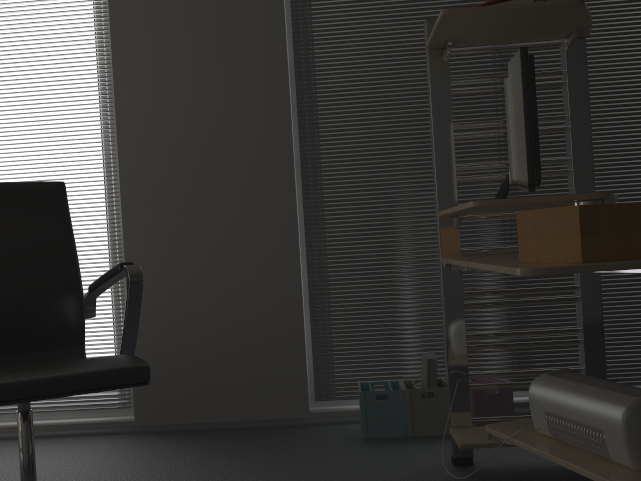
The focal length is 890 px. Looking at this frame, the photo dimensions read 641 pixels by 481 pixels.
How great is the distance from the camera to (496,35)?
9.78 feet

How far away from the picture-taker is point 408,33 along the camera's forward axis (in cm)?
405

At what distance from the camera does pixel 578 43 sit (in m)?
3.12

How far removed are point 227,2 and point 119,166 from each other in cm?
89

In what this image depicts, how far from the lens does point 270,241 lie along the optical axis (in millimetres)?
3994

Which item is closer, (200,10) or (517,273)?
(517,273)

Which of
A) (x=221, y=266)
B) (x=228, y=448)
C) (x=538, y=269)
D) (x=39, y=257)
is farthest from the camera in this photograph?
(x=221, y=266)

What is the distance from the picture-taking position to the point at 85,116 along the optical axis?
420 centimetres

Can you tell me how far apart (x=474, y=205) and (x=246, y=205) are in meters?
1.86

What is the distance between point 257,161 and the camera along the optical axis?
13.1ft

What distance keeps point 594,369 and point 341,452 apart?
0.99 m

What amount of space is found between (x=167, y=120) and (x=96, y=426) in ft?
4.71

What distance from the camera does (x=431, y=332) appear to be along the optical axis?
4.05 metres

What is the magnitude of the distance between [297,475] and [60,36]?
2.41 meters

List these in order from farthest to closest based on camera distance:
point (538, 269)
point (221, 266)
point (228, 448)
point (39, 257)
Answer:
point (221, 266) > point (228, 448) > point (39, 257) > point (538, 269)

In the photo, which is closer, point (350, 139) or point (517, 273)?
point (517, 273)

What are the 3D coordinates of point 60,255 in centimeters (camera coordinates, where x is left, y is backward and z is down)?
(77, -258, 4)

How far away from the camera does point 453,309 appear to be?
3123mm

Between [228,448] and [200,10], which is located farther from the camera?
[200,10]

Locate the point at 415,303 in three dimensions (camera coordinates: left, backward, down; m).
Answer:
(-0.43, -4.05, 0.29)

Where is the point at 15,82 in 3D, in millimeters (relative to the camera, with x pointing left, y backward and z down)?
(1469, -4206, -762)

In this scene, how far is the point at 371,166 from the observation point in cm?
406

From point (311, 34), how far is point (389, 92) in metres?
0.45
